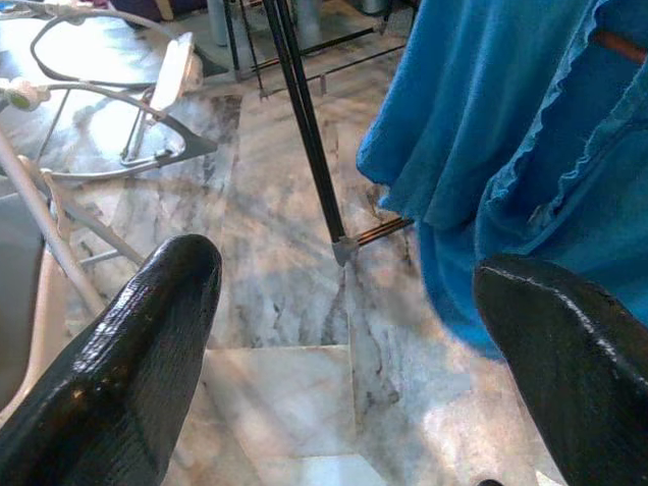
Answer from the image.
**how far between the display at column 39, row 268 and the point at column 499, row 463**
Not in the image

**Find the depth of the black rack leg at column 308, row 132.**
75.9 centimeters

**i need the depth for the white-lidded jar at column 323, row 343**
No white-lidded jar in view

